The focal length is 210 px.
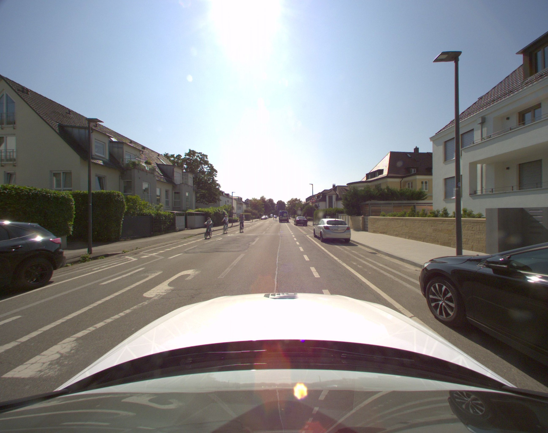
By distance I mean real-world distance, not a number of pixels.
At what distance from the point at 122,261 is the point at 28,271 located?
3001 millimetres

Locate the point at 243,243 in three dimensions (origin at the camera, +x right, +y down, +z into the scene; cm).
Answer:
(-189, 155, 1140)

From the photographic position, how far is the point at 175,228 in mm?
20515

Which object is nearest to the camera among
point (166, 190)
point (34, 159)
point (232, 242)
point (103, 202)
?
point (232, 242)

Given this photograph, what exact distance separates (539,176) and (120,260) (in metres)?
20.6

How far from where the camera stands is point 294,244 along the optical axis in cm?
1077

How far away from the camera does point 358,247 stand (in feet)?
32.6

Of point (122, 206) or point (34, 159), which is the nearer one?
point (122, 206)

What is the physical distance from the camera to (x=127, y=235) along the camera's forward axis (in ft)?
47.1

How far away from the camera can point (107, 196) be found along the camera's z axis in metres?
12.7

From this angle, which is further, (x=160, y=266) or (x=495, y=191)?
(x=495, y=191)

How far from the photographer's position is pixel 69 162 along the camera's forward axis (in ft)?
52.6

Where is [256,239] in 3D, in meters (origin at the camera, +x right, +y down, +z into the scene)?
(-1.36, 1.53, 12.96)

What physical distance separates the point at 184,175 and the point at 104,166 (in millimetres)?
16472

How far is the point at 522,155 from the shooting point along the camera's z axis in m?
11.4

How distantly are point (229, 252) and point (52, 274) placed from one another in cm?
494

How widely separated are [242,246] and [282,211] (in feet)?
117

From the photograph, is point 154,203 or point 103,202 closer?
point 103,202

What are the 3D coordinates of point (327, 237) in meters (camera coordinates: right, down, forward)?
(2.86, 1.25, 11.71)

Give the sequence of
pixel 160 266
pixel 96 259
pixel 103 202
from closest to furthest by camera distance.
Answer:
pixel 160 266 < pixel 96 259 < pixel 103 202

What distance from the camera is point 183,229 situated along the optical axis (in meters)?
22.7

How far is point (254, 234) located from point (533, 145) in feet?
53.2

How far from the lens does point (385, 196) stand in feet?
68.8
